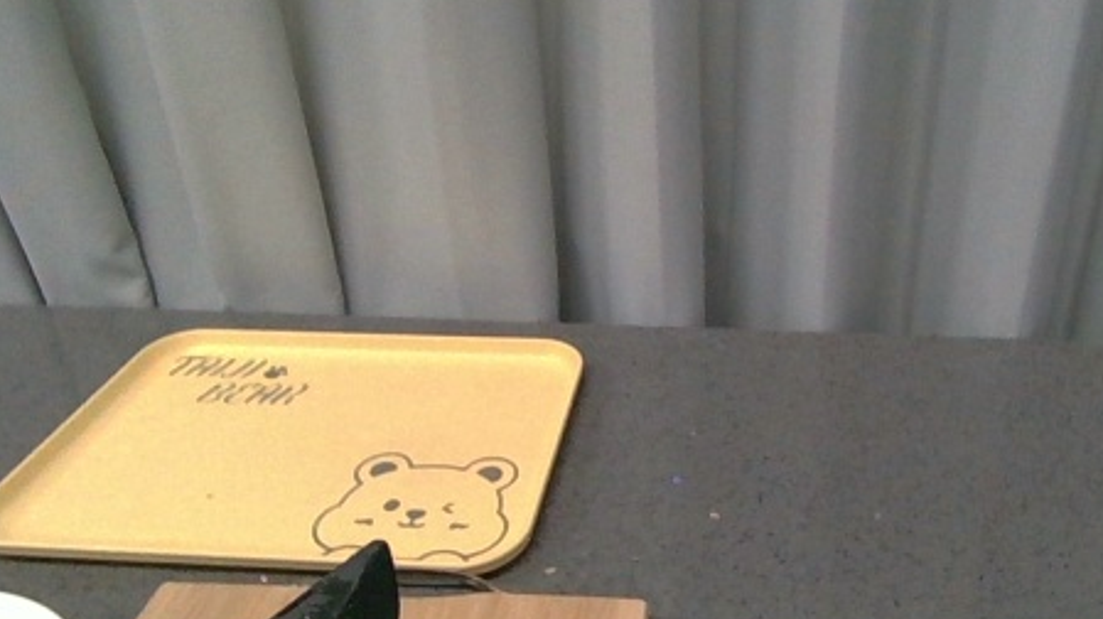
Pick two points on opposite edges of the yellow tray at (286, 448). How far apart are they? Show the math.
True span ≈ 31.3 cm
Opposite edges: (45, 442), (553, 458)
Span in the image = √((553 − 45)² + (458 − 442)²) = 508 px
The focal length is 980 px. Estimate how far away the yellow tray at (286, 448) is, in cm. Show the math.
Depth = focal length × true span / span in the image = 980 × 31.3 / 508 = 60.4 cm
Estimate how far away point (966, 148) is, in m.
0.676
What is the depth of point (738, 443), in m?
0.611
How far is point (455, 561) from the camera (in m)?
0.512
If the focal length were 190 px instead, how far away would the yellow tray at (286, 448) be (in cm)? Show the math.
Depth = focal length × true span / span in the image = 190 × 31.3 / 508 = 11.7 cm
